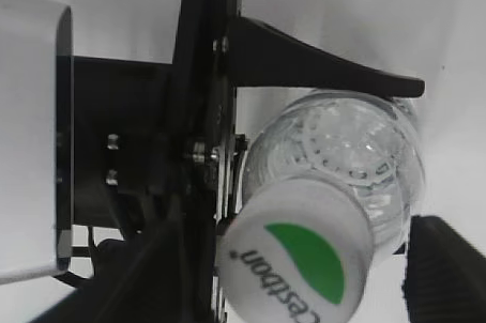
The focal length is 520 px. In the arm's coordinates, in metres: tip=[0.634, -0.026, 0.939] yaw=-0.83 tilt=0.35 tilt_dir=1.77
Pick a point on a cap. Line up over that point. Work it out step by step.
Cap: at (295, 273)
Going straight down, the gripper lands at: (295, 257)
Offset right in the image: about 0.005 m
Offset up in the image: about 0.005 m (measured in the arm's xy plane; from this camera angle, the point appears below the landing spot)
Image right, in the arm's axes = (cos(yaw), sin(yaw)) = (cos(-0.83), sin(-0.83)) = (0.675, -0.738)
Image up, in the arm's axes = (-sin(yaw), cos(yaw)) = (0.738, 0.675)
Move = offset right * image right + offset up * image up = 0.005 * (0.675, -0.738) + 0.005 * (0.738, 0.675) = (0.007, 0.000) m
Target = tip + move = (0.634, -0.026) + (0.007, 0.000) = (0.641, -0.026) m
Length of the move = sqrt(0.007^2 + 0.000^2) = 0.007 m
Lined up before the move (within 0.02 m)? 0.007 < 0.02, so yes
